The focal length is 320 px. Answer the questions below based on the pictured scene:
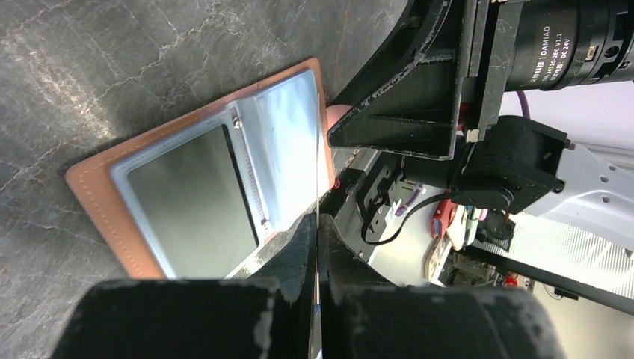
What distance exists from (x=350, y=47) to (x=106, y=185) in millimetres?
195

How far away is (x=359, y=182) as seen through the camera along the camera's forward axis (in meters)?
0.322

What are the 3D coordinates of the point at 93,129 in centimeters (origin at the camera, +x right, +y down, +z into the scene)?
(-8.9, -2.0, 12.5)

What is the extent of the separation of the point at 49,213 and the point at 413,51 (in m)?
0.175

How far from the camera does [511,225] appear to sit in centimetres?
367.1

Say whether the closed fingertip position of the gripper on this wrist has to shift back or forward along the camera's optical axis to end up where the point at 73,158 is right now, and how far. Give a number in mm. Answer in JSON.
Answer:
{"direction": "back", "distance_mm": 27}

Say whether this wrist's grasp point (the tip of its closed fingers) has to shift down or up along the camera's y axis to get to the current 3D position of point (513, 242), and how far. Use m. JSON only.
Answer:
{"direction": "down", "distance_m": 0.711}

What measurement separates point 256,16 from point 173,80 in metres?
0.060

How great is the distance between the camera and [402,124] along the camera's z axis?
7.85 inches

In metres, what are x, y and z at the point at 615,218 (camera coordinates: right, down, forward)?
(0.243, 0.031, 0.266)

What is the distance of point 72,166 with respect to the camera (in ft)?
0.399

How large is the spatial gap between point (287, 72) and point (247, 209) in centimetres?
8.9

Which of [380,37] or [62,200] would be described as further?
[380,37]

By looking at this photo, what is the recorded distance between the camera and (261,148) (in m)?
0.198

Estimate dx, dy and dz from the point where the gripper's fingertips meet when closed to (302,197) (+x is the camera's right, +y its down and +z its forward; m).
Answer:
(-0.013, -0.006, 0.097)

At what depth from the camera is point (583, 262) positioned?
3553 mm

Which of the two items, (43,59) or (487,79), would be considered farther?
(487,79)

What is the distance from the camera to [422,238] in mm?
568

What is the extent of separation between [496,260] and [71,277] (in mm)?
4346

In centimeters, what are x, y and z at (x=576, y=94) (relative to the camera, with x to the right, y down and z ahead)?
(41.0, -14.0, 51.7)

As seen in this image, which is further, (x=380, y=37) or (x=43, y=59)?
(x=380, y=37)

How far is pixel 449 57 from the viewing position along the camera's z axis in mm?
164

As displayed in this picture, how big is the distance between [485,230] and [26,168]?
416.1 centimetres

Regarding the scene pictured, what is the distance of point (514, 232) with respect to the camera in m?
3.825

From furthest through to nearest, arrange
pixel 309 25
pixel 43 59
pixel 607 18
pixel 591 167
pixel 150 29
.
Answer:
1. pixel 591 167
2. pixel 309 25
3. pixel 607 18
4. pixel 150 29
5. pixel 43 59

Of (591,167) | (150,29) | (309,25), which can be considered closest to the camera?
(150,29)

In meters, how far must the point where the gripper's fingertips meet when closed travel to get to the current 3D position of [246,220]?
0.070
